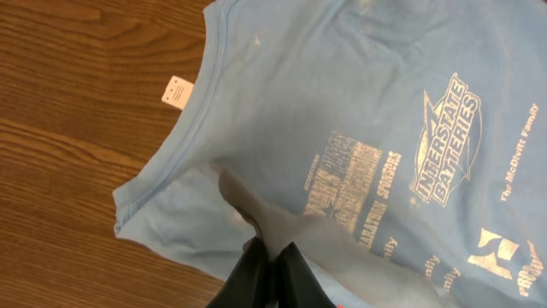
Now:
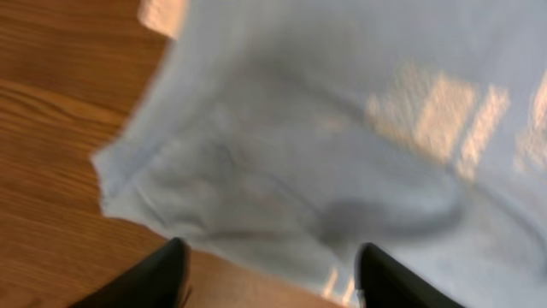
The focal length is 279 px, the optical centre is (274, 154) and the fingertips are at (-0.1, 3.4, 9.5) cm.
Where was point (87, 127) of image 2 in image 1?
[109, 167]
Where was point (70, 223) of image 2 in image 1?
[80, 245]
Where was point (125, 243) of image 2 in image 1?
[125, 262]
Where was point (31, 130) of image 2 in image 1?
[64, 169]
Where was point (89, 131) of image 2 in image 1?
[109, 170]
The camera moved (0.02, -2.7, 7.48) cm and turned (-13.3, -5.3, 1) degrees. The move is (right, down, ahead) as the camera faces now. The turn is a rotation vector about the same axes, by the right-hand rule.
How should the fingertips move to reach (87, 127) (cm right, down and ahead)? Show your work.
Match in image 1: (109, 167)
Lens distortion: small
Without the rotation = (109, 167) rotated by (13.3, 5.3, -1) degrees = (140, 105)
Parallax in x = 140 - 87 = 53 px
Pixels from centre = 140 - 274 = -134 px
Depth = (focal length · move right - pixels from centre · move ahead) / parallax = (279 · 0.02 - (-134) · 7.48) / 53 = (5.58 - (-1002.32)) / 53 = 1007.9 / 53 = 19.0 cm
Right of the camera ≈ -12.9 cm
Down from the camera ≈ -1.9 cm
Offset = (right, down, depth) - fingertips = (-12.9, -1.9, 19.0) - (-0.1, 3.4, 9.5) = (-12.8, -5.3, 9.5) cm
Between the fingers? no
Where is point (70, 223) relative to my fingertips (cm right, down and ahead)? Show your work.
Match in image 1: (80, 245)
Lens distortion: small
Without the rotation = (80, 245) rotated by (13.3, 5.3, -1) degrees = (125, 177)
Parallax in x = 125 - 70 = 55 px
Pixels from centre = 125 - 274 = -149 px
Depth = (focal length · move right - pixels from centre · move ahead) / parallax = (279 · 0.02 - (-149) · 7.48) / 55 = (5.58 - (-1114.52)) / 55 = 1120.1 / 55 = 20.4 cm
Right of the camera ≈ -15.1 cm
Down from the camera ≈ 5.1 cm
Offset = (right, down, depth) - fingertips = (-15.1, 5.1, 20.4) - (-0.1, 3.4, 9.5) = (-15.0, 1.7, 10.9) cm
Between the fingers? no
